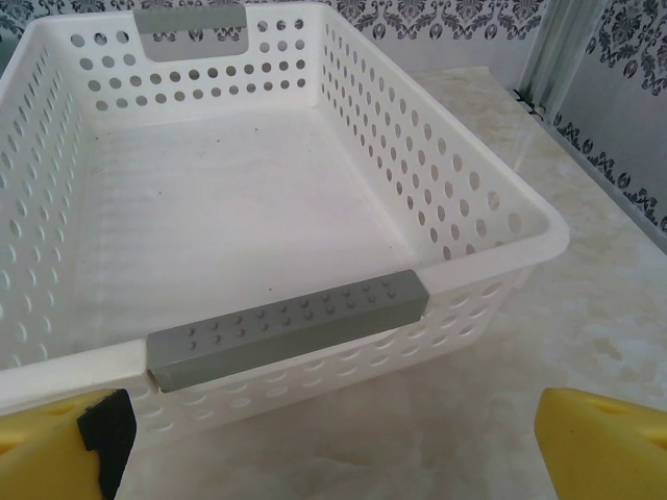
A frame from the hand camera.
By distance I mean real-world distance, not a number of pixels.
Q1. Give me the direct distance from point column 590, row 365 to point column 167, row 76.
A1. Roughly 34.4 centimetres.

Q2. How far off is point column 30, row 160 from whoever took this picture?
A2. Roughly 20.5 centimetres.

Q3. What's the z-distance of point column 52, row 343 from the camera?
A3. Roughly 17.8 centimetres.

Q4. Where along the depth axis is point column 396, row 170, counting from the camera?
A4. Roughly 25.4 centimetres.

Q5. Along the viewing direction, how far away is point column 174, row 400?
A5. Roughly 13.6 centimetres.

Q6. I need to know which is nearer the camera, point column 167, row 76 or point column 627, row 396.
A6. Point column 627, row 396.

